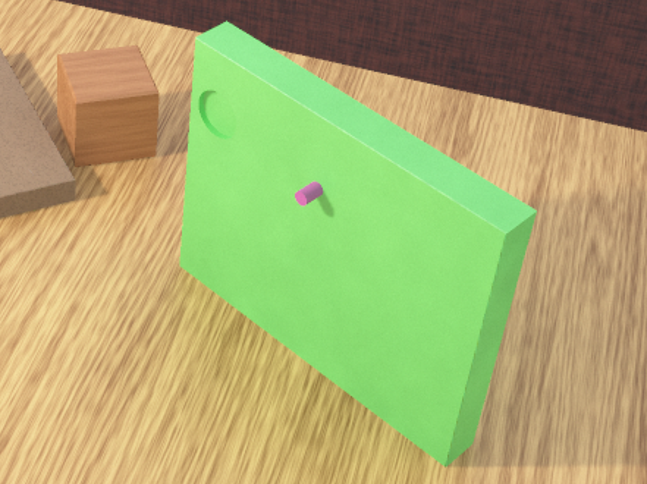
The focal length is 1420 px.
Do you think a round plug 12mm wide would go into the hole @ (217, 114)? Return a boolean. true
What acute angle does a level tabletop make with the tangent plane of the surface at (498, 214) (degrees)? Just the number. 0
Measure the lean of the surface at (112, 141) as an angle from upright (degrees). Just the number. 0
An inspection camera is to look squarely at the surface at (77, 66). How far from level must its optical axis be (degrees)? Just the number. 90
